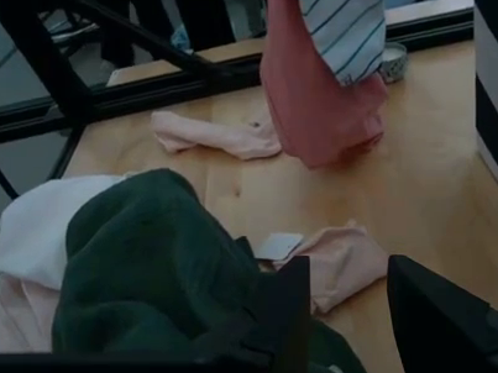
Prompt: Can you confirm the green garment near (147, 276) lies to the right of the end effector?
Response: No.

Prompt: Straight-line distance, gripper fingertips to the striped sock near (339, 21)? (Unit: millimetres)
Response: 274 millimetres.

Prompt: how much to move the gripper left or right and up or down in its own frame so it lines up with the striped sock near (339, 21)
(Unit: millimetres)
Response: Right: 13 millimetres, then up: 79 millimetres.

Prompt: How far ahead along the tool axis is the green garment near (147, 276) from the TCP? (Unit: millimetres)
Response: 124 millimetres.

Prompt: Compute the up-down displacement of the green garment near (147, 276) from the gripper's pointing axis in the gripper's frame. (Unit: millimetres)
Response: Down: 77 millimetres.

